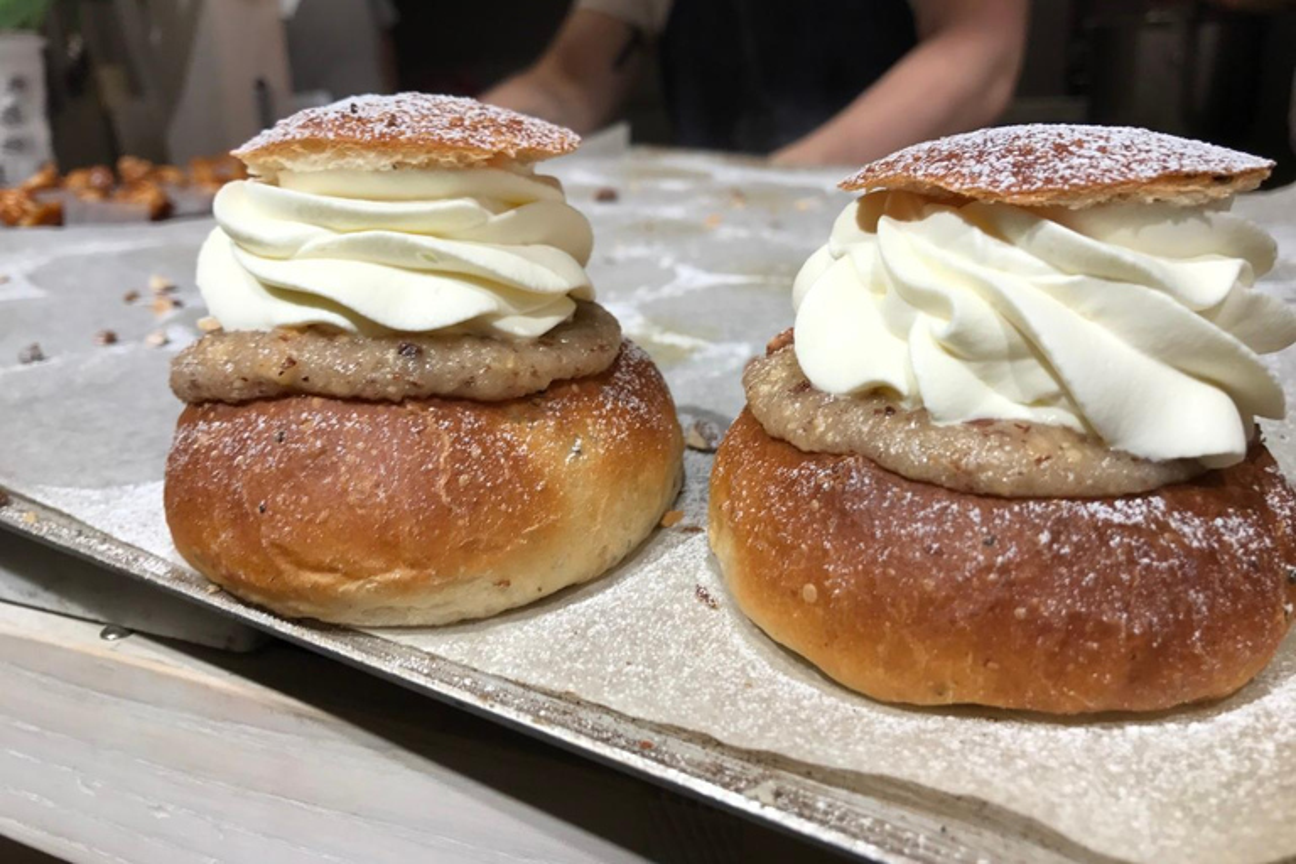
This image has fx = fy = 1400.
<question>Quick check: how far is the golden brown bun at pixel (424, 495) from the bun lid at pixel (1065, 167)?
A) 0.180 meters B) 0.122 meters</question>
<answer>B) 0.122 meters</answer>
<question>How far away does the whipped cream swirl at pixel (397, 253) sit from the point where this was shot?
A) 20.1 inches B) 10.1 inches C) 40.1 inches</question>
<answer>B) 10.1 inches</answer>
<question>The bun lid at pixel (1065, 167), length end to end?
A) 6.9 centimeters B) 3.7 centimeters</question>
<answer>A) 6.9 centimeters</answer>
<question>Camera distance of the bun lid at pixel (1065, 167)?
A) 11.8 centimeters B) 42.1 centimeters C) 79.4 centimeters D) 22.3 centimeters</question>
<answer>D) 22.3 centimeters</answer>
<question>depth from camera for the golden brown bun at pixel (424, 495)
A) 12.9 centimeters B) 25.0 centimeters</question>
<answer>B) 25.0 centimeters</answer>
